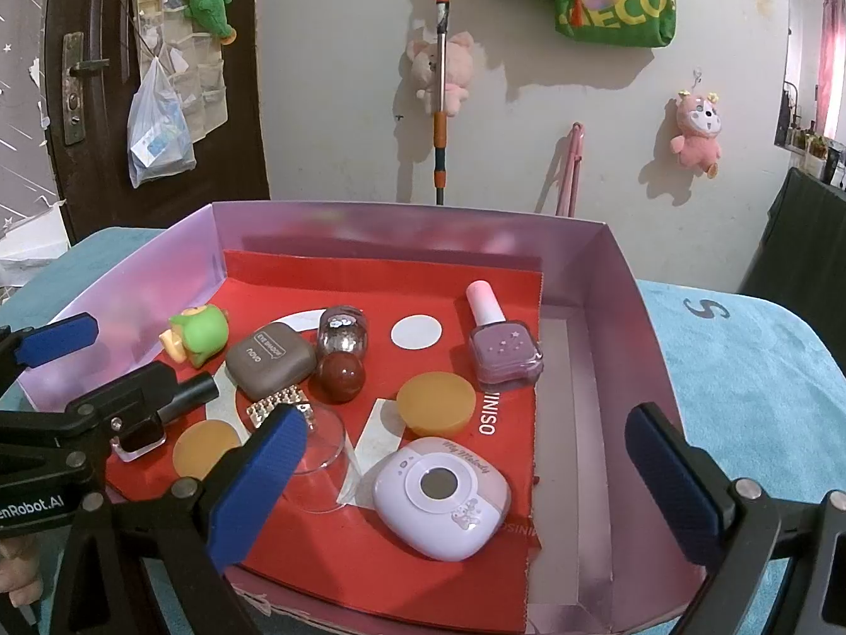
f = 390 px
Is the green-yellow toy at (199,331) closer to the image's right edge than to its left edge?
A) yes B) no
B) no
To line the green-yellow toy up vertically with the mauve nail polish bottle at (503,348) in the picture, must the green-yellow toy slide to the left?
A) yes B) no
B) no
